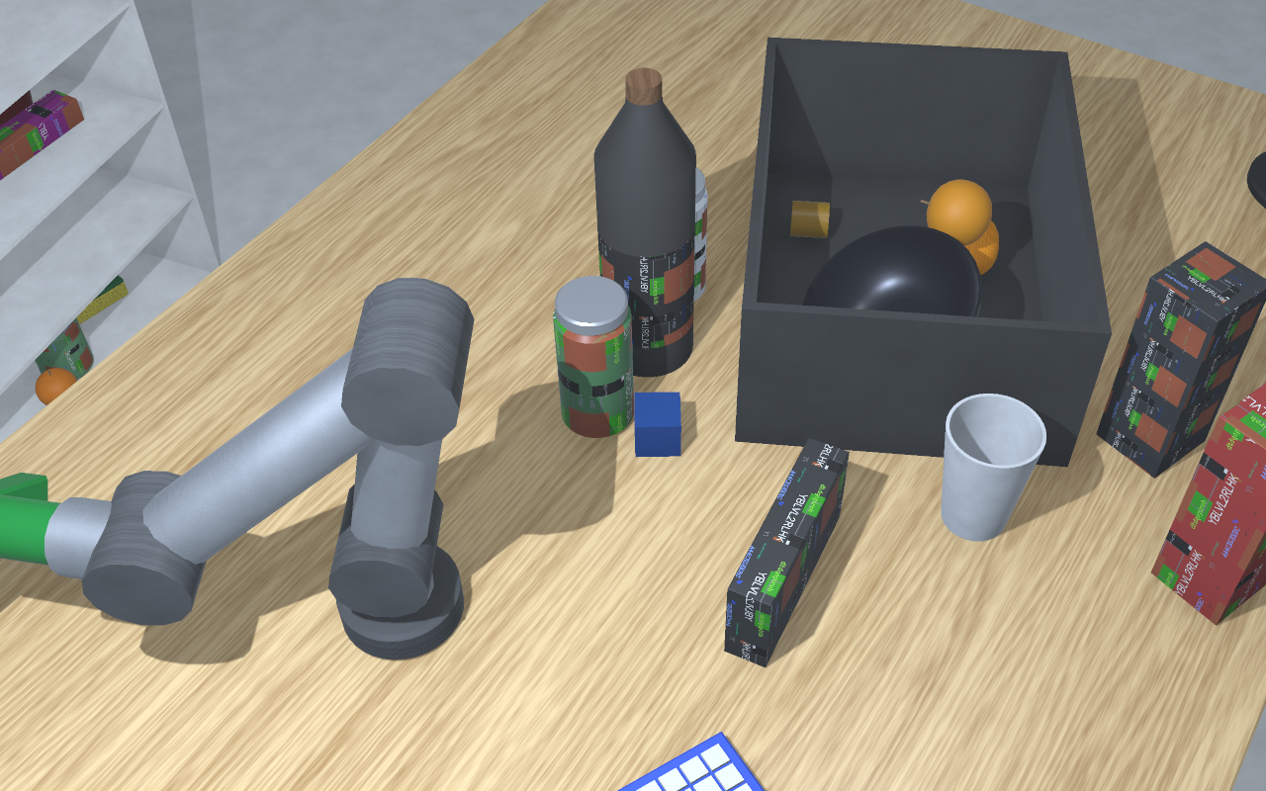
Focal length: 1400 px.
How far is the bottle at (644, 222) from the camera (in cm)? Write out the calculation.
Physical size ≈ 8.5 cm
Opposite edges: (597, 222), (694, 222)
Size in pixels = 694 - 597 = 97 px
Depth = focal length * physical size / size in pixels = 1400 * 8.5 / 97 = 122.7 cm
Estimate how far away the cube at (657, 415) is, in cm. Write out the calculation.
Physical size ≈ 5.7 cm
Opposite edges: (657, 393), (657, 456)
Size in pixels = 456 - 393 = 63 px
Depth = focal length * physical size / size in pixels = 1400 * 5.7 / 63 = 126.7 cm
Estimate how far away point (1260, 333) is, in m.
1.36
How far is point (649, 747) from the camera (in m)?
1.08
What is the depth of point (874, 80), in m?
1.44
